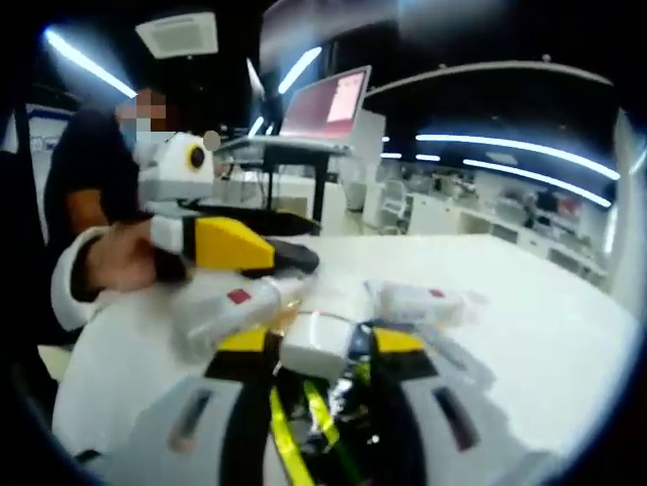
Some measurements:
[INFO] distance camera to point <461, 229>: 2.2 m.
[INFO] point <465, 153> depth (from camera): 3.7 m.
[INFO] Euclidean point <461, 229>–point <195, 286>: 2.8 m.
[INFO] point <436, 114> depth (from camera): 3.6 m.
[INFO] farther from camera (point <409, 206> vs point <374, 152>): Point <374, 152>.
